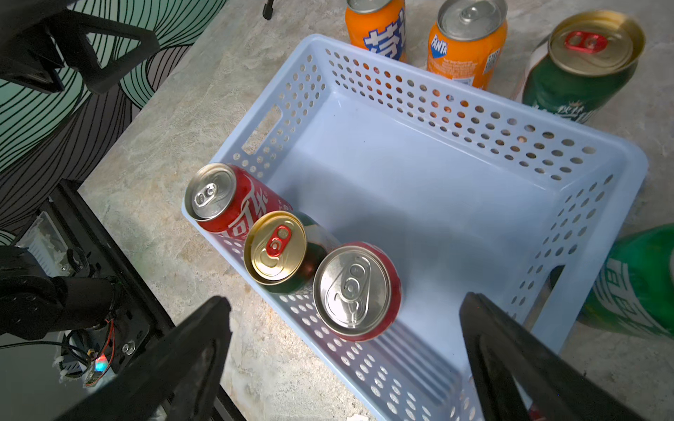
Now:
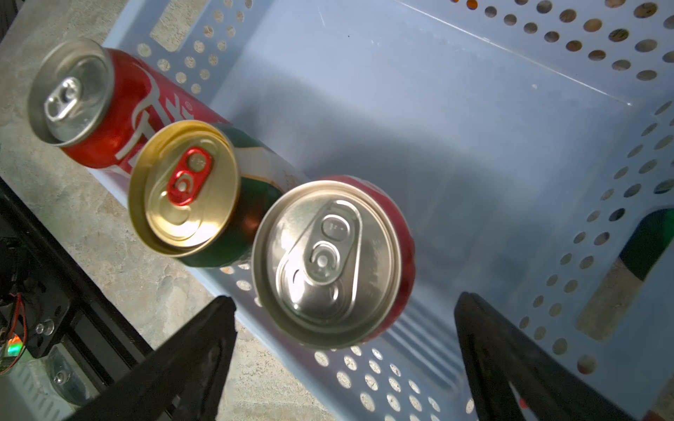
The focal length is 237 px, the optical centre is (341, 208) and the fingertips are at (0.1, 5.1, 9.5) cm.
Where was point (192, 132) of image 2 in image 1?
[280, 216]
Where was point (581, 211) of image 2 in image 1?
[525, 266]
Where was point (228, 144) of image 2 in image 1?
[300, 224]
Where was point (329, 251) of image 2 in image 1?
[354, 283]
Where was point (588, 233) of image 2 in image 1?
[526, 281]
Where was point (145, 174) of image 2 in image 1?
[251, 238]
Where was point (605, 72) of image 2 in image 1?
[529, 175]
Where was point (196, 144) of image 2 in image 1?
[282, 223]
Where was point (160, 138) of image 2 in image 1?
[262, 220]
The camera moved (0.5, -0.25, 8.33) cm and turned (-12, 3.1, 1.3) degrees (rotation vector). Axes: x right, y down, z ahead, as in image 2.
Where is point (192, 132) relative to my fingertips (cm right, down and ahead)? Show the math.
Same point in image 1: (280, 216)
Lens distortion: small
Corrected for the turn = (280, 216) rotated by (12, -3.1, -1.3) degrees = (265, 167)
Shift in x = 265 - 192 = 73 px
Pixels from centre = 265 - 341 = -76 px
Depth = (focal length · move right - pixels from centre · move ahead) / shift = (237 · 0.5 - (-76) · 8.33) / 73 = (118.5 - (-633.08)) / 73 = 751.58 / 73 = 10.3 cm
Right of the camera ≈ -6.5 cm
Down from the camera ≈ -3.1 cm
Offset = (right, down, depth) - fingertips = (-6.5, -3.1, 10.3) - (0.1, 5.1, 9.5) = (-6.6, -8.2, 0.8) cm
Would the fingertips close on that exact spot? no
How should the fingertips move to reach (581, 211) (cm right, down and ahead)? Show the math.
Same point in image 1: (525, 266)
Lens distortion: small
Corrected for the turn = (525, 266) rotated by (12, -3.1, -1.3) degrees = (502, 210)
Shift in x = 502 - 581 = -79 px
Pixels from centre = 502 - 341 = 161 px
Depth = (focal length · move right - pixels from centre · move ahead) / shift = (237 · 0.5 - 161 · 8.33) / (-79) = (118.5 - 1341.13) / (-79) = -1222.63 / (-79) = 15.5 cm
Right of the camera = (x - centre x) · depth / focal length = (581 - 341) · 15.5 / 237 = 15.7 cm
Down from the camera = (y - centre y) · depth / focal length = (211 - 208) · 15.5 / 237 = 0.2 cm
Offset = (right, down, depth) - fingertips = (15.7, 0.2, 15.5) - (0.1, 5.1, 9.5) = (15.6, -4.9, 6.0) cm
Would the fingertips close on that exact spot? no
